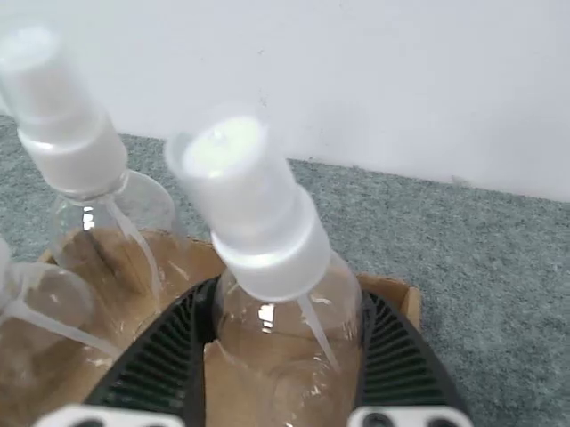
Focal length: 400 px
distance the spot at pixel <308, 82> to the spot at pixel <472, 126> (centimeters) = 13.6
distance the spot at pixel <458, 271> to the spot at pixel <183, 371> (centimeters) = 22.8
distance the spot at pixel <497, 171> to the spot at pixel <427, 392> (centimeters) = 30.5
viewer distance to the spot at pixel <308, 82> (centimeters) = 33.4
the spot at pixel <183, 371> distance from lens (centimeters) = 9.0
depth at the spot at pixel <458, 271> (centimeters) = 27.3
